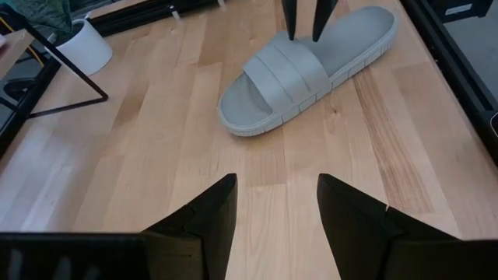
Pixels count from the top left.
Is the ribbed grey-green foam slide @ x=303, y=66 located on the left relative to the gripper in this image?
no

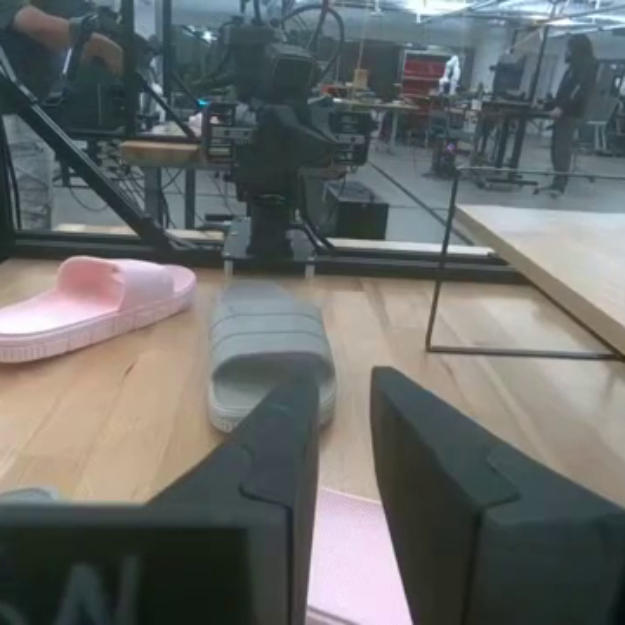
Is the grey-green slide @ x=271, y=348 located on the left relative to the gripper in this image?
yes

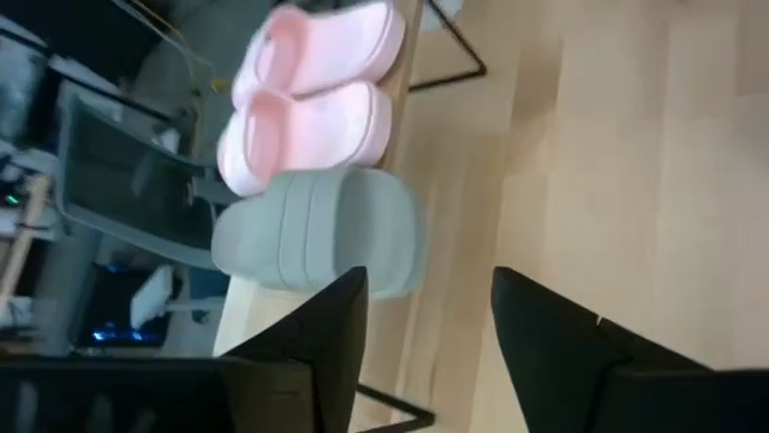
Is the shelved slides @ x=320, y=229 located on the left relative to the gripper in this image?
yes

